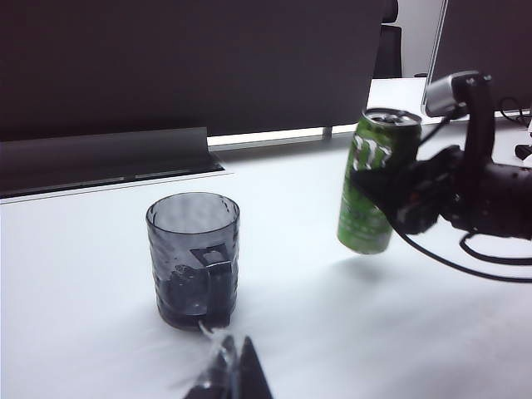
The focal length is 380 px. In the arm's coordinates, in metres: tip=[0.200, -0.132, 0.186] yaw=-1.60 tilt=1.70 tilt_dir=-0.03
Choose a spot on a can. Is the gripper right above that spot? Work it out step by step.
Can: at (386, 136)
Spot straight below the gripper: below the image
Offset right in the image ≈ 0.106 m
Offset up in the image ≈ 0.254 m
Image right, in the arm's axes = (cos(yaw), sin(yaw)) = (cos(-1.60), sin(-1.60)) = (-0.029, -1.000)
Image up, in the arm's axes = (-sin(yaw), cos(yaw)) = (1.000, -0.029)
Move = offset right × image right + offset up × image up = 0.106 × (-0.029, -1.000) + 0.254 × (1.000, -0.029) = (0.251, -0.113) m
Target = tip + move = (0.200, -0.132) + (0.251, -0.113) = (0.451, -0.245) m
Distance to move = √(0.251² + (-0.113)²) = 0.275 m
Lined up (within 0.02 m)? 0.275 ≥ 0.02, so no
